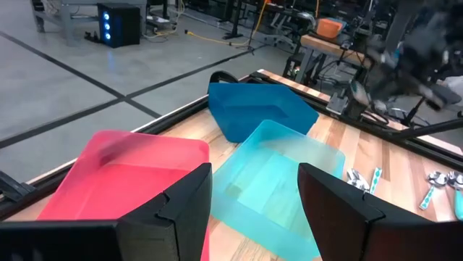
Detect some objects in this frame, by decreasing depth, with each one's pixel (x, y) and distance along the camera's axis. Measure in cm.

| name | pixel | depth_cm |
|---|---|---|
| black computer tower | [119, 24] | 297.9 |
| orange plastic container | [328, 28] | 205.3 |
| wooden workbench | [311, 43] | 192.1 |
| dark blue plastic bin | [238, 109] | 68.7 |
| spoon with patterned handle | [437, 179] | 57.2 |
| spoon with patterned handle | [377, 172] | 55.7 |
| wooden workbench | [403, 183] | 55.0 |
| teal translucent plastic bin | [255, 193] | 43.1 |
| red plastic bin | [116, 172] | 40.1 |

